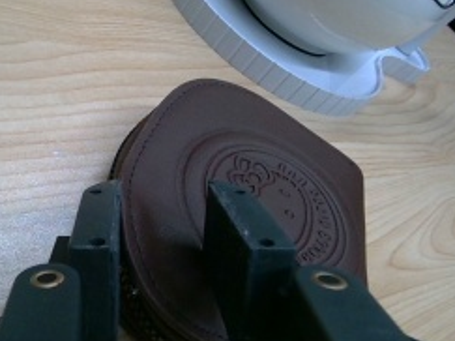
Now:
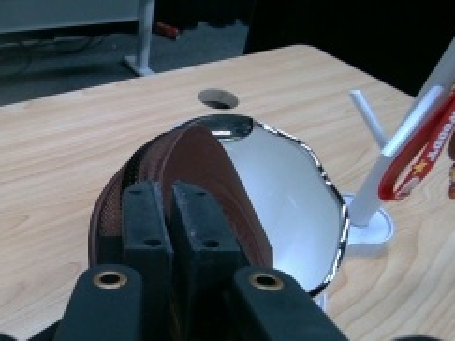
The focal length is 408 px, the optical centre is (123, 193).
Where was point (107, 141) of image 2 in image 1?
out of view
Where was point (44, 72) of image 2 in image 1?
out of view
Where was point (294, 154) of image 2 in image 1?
out of view
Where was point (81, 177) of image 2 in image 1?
out of view
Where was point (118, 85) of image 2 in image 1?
out of view
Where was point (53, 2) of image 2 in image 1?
out of view
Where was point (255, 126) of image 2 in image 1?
out of view
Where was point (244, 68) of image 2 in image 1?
out of view
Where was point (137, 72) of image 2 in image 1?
out of view
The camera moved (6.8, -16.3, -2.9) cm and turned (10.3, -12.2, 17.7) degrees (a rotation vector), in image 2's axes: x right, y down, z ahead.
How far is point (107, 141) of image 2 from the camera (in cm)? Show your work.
Match in image 1: out of view, so can't triangulate
Depth ~ 42.2 cm
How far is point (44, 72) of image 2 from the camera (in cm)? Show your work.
Match in image 1: out of view, so can't triangulate
Depth ~ 197.1 cm
